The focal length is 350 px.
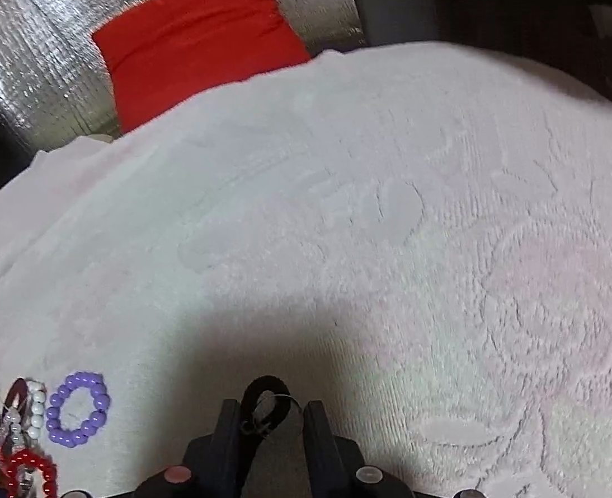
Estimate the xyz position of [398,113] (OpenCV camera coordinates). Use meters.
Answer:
(0.084, -0.125, 0.288)

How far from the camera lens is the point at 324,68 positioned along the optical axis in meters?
0.444

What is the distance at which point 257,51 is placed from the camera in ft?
1.911

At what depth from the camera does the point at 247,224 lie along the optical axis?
225 mm

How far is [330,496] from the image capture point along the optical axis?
0.064m

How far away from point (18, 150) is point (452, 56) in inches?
42.70

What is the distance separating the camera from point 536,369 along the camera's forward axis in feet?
0.378

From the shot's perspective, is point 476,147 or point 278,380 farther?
point 476,147

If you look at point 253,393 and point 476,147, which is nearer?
point 253,393

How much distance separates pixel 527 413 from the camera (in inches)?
4.09

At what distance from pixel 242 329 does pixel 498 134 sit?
0.793 feet

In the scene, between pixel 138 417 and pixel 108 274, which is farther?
pixel 108 274

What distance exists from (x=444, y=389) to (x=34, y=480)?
0.247 metres

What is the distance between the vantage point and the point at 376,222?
195mm

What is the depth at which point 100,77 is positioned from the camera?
2.309 ft

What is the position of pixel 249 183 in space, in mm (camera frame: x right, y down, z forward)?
(-43, -52, 262)

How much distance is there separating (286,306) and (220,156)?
0.662 feet

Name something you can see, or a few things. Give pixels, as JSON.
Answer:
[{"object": "black hair tie", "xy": [266, 393]}]
